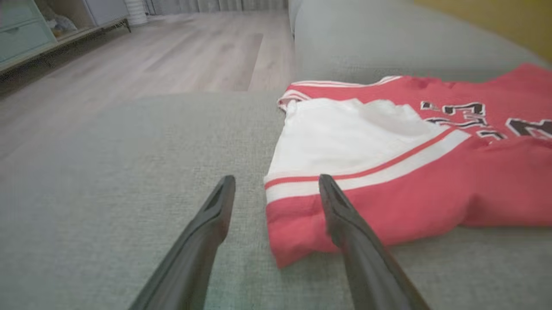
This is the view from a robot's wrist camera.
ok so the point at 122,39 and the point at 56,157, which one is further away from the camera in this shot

point at 122,39

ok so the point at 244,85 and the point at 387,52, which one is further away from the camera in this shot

point at 244,85

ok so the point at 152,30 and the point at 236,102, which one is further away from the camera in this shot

point at 152,30

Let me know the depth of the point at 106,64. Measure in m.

1.456

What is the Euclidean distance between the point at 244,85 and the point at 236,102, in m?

0.947

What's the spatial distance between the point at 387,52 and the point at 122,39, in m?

2.472

